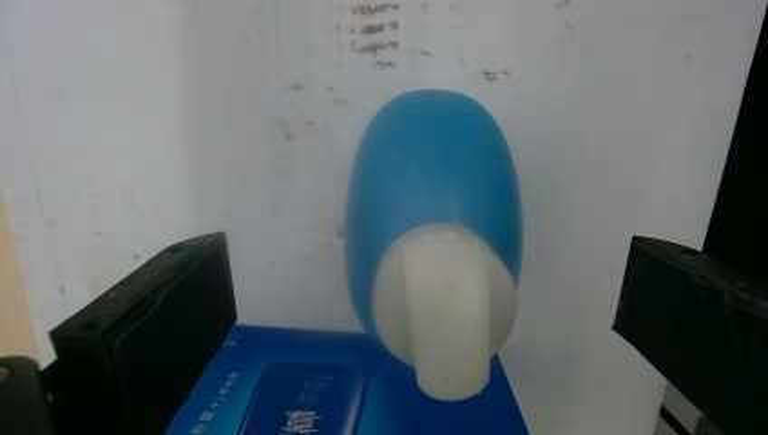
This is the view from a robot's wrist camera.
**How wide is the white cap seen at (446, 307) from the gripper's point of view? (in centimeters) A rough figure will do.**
About 3 cm.

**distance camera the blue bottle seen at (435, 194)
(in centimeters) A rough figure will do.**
About 10 cm.

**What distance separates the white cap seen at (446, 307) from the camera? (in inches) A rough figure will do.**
About 3 in.

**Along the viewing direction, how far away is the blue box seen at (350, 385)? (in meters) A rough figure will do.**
About 0.24 m.

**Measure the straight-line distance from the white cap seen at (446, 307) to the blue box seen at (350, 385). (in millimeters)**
About 185 mm.

